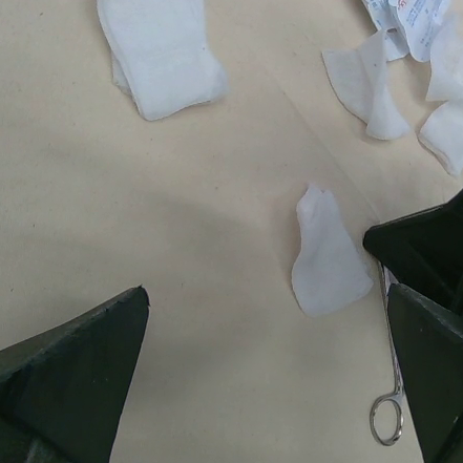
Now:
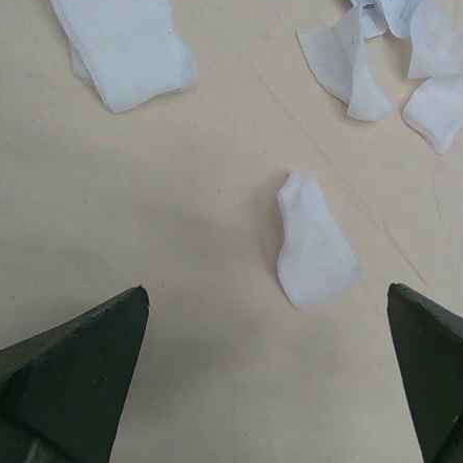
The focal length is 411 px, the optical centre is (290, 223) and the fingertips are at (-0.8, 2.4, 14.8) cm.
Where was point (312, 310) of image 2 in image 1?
[322, 318]
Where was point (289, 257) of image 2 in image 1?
[303, 266]
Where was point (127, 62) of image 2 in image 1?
[163, 74]
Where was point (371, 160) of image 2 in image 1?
[386, 177]
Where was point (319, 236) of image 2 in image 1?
[333, 248]
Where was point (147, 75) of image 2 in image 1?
[180, 86]
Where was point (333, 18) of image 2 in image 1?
[357, 40]
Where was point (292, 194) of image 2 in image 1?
[310, 206]
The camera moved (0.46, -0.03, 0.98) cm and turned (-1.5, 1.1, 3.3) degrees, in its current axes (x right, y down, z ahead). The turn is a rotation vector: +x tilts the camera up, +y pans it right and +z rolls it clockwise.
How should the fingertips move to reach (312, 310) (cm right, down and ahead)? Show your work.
In image 1: (322, 318)
Lens distortion: small
Corrected for the turn = (322, 318) rotated by (1.5, -1.1, -3.3) degrees = (319, 305)
Disparity in x = 319 - 312 = 7 px, too small to triangulate
Depth by eye ~ 22.5 cm
Right of the camera = (x - centre x) * depth / focal length = (312 - 290) * 22.5 / 411 = 1.2 cm
Down from the camera = (y - centre y) * depth / focal length = (310 - 223) * 22.5 / 411 = 4.8 cm
Offset = (right, down, depth) - fingertips = (1.2, 4.8, 22.5) - (-0.8, 2.4, 14.8) = (2.0, 2.4, 7.7) cm
Between the fingers? no
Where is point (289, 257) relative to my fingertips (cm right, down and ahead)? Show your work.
In image 1: (303, 266)
Lens distortion: small
Corrected for the turn = (303, 266) rotated by (1.5, -1.1, -3.3) degrees = (297, 255)
Disparity in x = 297 - 289 = 8 px, too small to triangulate
Depth by eye ~ 21.4 cm
Right of the camera = (x - centre x) * depth / focal length = (289 - 290) * 21.4 / 411 = -0.1 cm
Down from the camera = (y - centre y) * depth / focal length = (257 - 223) * 21.4 / 411 = 1.8 cm
Offset = (right, down, depth) - fingertips = (-0.1, 1.8, 21.4) - (-0.8, 2.4, 14.8) = (0.7, -0.6, 6.6) cm
Between the fingers? no
